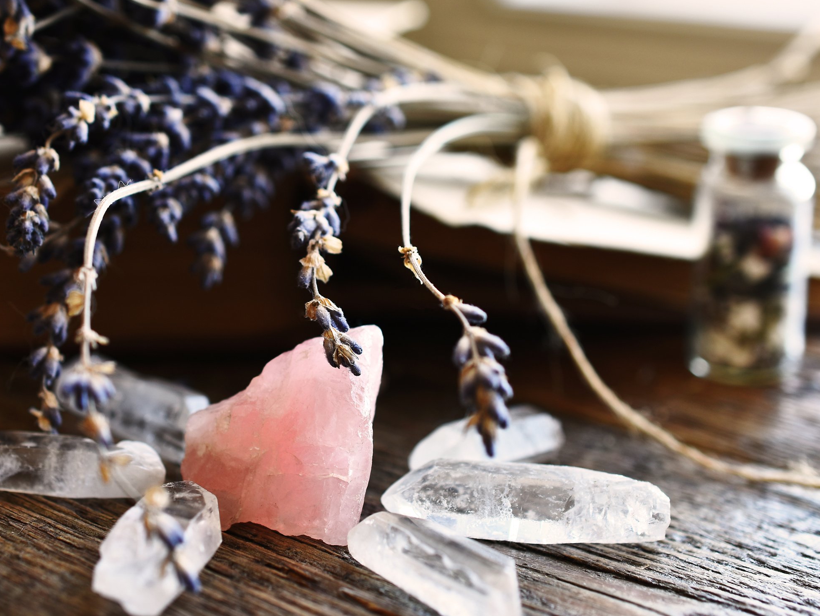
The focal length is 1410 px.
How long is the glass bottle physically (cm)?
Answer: 6.5
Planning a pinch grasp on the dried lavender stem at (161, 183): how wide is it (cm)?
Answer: 0.2
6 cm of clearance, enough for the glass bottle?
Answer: yes
